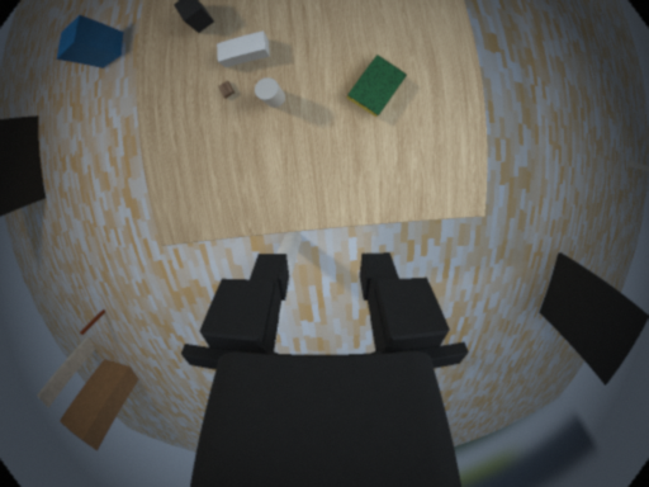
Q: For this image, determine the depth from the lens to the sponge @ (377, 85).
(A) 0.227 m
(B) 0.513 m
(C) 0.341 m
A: C
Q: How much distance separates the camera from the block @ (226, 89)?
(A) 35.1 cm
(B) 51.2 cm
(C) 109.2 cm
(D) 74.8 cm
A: A
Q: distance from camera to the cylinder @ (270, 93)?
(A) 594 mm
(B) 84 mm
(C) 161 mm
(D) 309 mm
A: D
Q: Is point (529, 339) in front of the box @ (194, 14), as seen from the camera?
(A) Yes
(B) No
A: B
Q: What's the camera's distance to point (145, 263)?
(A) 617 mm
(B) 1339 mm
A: B
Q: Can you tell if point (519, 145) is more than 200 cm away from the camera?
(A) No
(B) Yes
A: A
